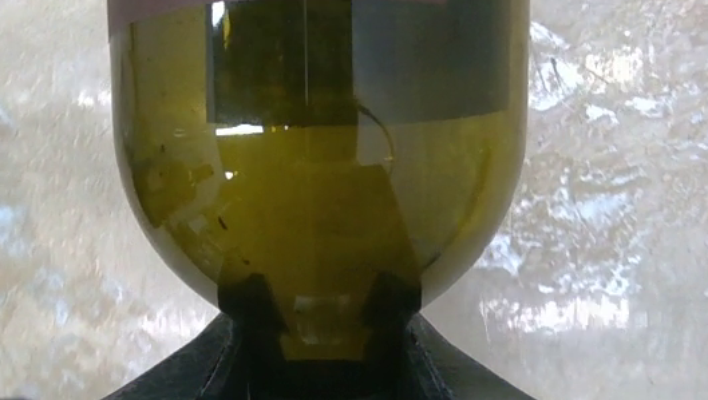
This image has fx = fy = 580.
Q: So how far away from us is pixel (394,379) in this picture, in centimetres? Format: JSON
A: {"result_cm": 11}
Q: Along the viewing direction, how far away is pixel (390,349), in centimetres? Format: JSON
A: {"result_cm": 11}
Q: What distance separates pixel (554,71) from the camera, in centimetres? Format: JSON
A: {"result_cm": 17}
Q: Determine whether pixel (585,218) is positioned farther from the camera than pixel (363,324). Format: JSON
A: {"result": true}
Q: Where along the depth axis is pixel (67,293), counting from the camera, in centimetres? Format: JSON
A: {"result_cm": 20}
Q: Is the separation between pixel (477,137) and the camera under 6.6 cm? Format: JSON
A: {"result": false}
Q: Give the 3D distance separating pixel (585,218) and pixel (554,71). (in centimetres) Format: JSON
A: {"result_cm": 4}
